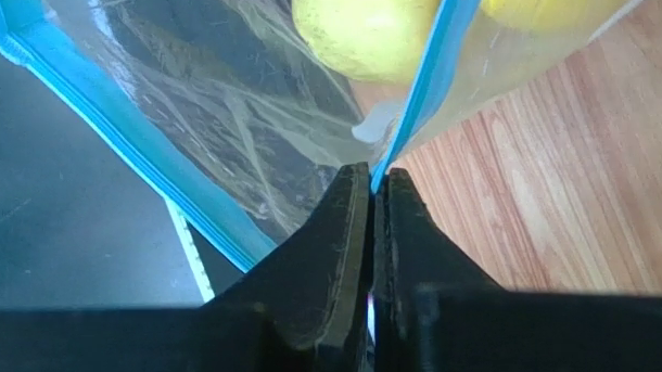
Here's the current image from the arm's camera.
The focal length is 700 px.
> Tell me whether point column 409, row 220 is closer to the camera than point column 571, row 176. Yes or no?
yes
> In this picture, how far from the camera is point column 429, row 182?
around 0.396 meters
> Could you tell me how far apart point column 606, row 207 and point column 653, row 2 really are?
around 0.104 meters
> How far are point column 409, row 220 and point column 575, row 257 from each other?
around 0.282 meters
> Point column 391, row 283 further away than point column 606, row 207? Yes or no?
no
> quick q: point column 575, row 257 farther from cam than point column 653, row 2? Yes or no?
yes
